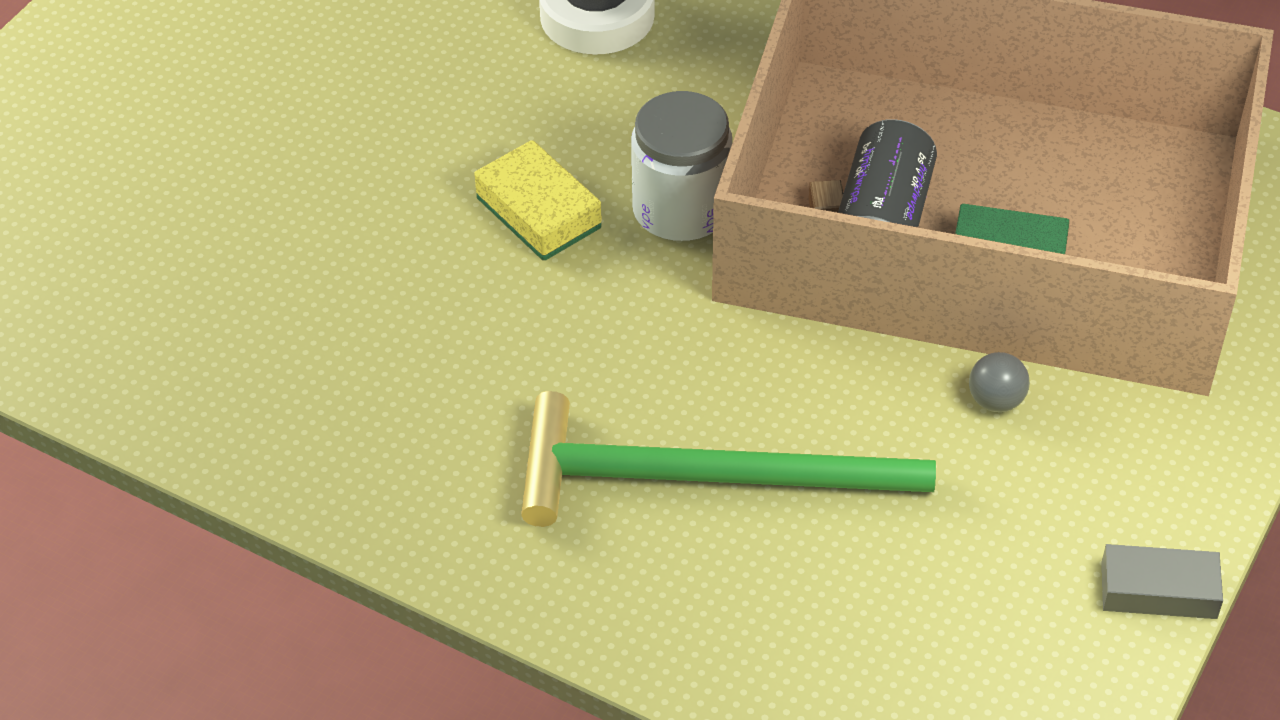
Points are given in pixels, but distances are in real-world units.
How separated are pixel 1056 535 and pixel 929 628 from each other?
0.427 feet

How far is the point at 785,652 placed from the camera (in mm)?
1702

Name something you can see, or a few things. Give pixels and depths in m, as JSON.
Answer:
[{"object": "sponge", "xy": [538, 200], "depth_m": 1.950}, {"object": "jar", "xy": [678, 163], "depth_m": 1.891}]

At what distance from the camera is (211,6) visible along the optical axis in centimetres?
215.7

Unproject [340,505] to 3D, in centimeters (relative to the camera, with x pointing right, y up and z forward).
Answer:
(-22.7, -11.0, 179.1)

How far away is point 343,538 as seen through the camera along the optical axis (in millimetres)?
1771

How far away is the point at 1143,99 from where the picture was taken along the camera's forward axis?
6.647 ft

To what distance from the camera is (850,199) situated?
1.904 metres

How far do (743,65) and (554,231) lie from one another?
0.280 m

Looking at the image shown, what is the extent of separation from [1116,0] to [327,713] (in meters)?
1.623

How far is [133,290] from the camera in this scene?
193.4cm

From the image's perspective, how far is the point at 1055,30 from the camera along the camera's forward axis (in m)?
1.994

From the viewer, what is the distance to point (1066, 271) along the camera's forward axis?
1787mm

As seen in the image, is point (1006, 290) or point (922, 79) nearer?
point (1006, 290)

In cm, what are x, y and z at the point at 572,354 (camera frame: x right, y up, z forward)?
(-5.4, 0.4, 188.5)

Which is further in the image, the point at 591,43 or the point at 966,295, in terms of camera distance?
the point at 591,43

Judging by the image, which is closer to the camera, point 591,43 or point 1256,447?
point 1256,447

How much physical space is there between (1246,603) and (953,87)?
102.0 cm
